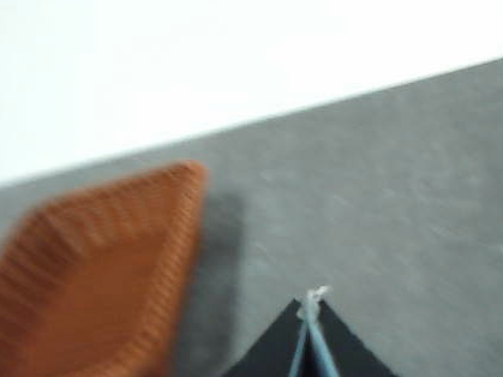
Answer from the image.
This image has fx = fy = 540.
(1) how far till the fingertips are even with the wicker basket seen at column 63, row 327
Measure in m.
Solution: 0.28 metres
(2) Where is the wicker basket left-right relative to the gripper fingers, and how far in m?
Solution: left 0.21 metres
(3) The wicker basket relative to the end effector axis, up/down, as seen from the wrist camera in m?
Solution: down 0.19 metres
